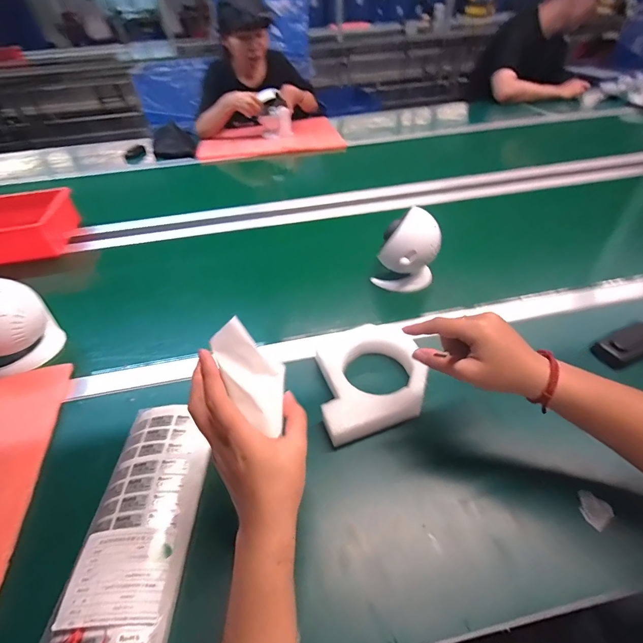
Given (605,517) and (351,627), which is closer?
(351,627)

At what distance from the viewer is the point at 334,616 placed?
0.326 metres

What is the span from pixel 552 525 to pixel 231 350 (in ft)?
1.243

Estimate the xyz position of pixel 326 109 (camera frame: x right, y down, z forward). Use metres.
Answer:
(0.035, -1.527, 2.491)

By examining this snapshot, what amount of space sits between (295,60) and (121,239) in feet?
5.814

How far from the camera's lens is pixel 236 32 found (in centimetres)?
115.1

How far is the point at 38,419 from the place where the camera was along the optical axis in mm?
476

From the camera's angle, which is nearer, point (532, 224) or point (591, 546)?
point (591, 546)

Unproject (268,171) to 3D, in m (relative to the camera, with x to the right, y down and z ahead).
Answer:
(-0.214, -0.609, 1.407)

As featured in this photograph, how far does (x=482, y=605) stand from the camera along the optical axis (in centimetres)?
32.1

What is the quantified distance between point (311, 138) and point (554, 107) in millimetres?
1050

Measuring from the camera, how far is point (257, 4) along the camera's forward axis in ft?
3.440

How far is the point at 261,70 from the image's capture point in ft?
4.372

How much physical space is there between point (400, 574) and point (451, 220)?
5.564ft

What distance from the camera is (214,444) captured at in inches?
10.94

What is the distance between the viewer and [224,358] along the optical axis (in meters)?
0.309

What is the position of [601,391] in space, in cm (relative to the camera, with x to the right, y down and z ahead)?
(26.4, 6.6, 32.7)

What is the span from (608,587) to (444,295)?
1.958m

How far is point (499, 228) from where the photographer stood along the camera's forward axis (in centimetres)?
162.2

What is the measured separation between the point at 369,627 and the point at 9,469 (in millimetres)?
450

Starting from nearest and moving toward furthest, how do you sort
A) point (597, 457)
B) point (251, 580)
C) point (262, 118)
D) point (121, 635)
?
1. point (251, 580)
2. point (121, 635)
3. point (597, 457)
4. point (262, 118)

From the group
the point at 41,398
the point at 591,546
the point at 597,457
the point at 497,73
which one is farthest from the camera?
the point at 497,73

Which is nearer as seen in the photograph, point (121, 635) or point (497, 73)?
point (121, 635)
